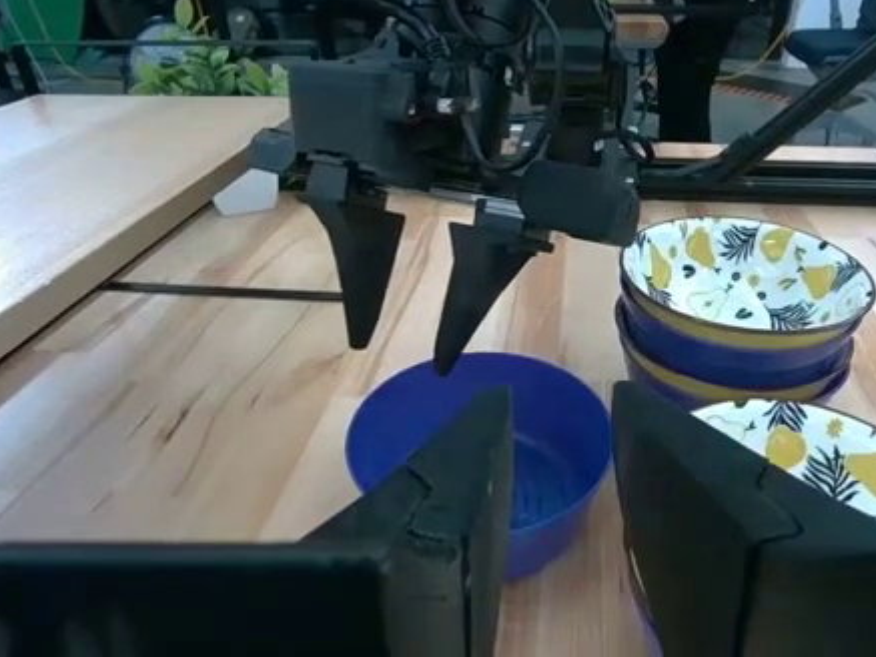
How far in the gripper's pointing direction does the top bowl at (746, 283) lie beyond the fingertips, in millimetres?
Estimated 260 millimetres.
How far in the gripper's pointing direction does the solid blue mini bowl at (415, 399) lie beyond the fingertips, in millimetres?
Estimated 191 millimetres.
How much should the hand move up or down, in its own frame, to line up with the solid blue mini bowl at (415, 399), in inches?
It's 4 inches down in the gripper's frame.
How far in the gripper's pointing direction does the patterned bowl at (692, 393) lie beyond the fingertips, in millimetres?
Estimated 185 millimetres.
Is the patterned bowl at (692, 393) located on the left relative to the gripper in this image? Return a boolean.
False
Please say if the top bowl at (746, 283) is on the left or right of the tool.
Right, no doubt.
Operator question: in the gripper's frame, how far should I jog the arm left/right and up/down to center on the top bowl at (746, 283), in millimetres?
The alignment correction needed for the top bowl at (746, 283) in the gripper's own frame is 127 millimetres to the right and 62 millimetres down.
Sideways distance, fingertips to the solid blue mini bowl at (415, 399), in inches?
2 inches to the left, roughly.
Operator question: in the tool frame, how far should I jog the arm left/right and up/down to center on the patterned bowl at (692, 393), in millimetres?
Move 79 millimetres to the right and 93 millimetres down.
